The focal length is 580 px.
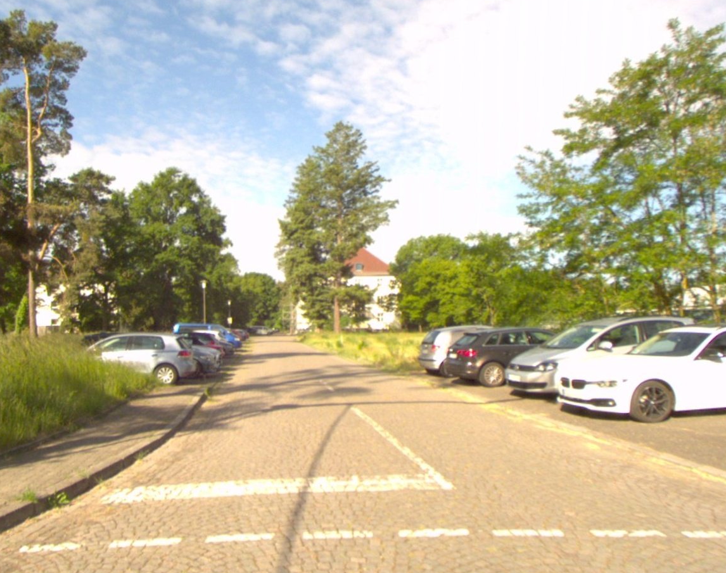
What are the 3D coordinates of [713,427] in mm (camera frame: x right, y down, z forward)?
(5264, 2218, 9737)

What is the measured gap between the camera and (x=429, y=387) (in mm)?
16428

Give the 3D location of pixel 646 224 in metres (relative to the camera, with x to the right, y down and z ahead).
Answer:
(7.93, -1.70, 18.41)

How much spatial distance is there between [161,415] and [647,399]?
26.3 feet

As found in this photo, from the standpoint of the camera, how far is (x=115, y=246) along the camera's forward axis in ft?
238

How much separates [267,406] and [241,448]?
418 centimetres

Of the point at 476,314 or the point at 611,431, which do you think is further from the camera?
the point at 476,314

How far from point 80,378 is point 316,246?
230 ft

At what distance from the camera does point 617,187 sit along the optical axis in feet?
68.3

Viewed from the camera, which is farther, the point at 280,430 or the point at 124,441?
the point at 280,430

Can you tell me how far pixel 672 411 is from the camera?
9.38 m

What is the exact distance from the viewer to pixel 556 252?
2030cm

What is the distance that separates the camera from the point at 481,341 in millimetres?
14856

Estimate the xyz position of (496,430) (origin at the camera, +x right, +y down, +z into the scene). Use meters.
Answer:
(2.05, 2.37, 9.64)

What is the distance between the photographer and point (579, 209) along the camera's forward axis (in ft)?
70.8

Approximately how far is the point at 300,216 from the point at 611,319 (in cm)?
6207

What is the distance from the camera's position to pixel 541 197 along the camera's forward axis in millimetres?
19094

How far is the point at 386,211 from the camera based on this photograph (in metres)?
78.0

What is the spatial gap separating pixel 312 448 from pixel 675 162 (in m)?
15.0

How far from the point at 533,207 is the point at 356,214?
60788 mm

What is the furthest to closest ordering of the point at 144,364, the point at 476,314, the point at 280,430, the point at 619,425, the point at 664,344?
the point at 476,314, the point at 144,364, the point at 664,344, the point at 619,425, the point at 280,430

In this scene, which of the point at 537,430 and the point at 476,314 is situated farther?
the point at 476,314

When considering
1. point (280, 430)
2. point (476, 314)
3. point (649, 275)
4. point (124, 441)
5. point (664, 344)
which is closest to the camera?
point (124, 441)
